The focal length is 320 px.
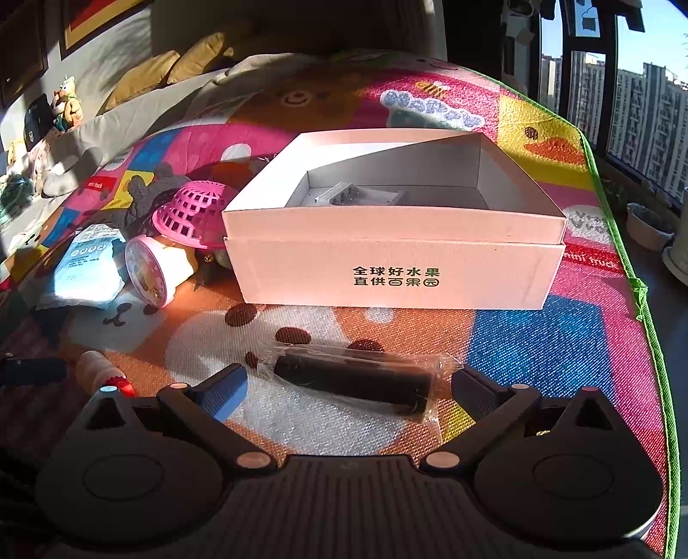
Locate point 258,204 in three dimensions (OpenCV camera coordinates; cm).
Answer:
(-6.3, -6.0, 21.3)

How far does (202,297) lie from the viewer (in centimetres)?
21.7

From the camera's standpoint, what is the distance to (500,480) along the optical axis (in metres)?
0.046

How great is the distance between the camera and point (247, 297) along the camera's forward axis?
205 mm

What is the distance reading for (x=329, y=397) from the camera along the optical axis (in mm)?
153

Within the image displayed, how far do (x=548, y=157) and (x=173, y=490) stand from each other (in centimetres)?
47.0

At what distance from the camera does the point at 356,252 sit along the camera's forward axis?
0.172 m

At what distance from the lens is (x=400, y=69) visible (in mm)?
435

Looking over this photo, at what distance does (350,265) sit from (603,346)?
171mm

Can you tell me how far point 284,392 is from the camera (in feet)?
0.512

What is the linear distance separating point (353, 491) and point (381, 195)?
28.1cm

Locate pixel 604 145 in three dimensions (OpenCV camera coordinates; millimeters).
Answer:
(2027, -1147, 1726)

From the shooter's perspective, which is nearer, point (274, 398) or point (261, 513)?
point (261, 513)

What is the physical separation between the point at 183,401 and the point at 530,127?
0.508 metres

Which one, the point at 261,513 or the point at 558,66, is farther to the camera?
the point at 558,66

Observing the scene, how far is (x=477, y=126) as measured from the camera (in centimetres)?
37.8

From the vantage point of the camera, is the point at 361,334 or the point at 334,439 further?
the point at 361,334
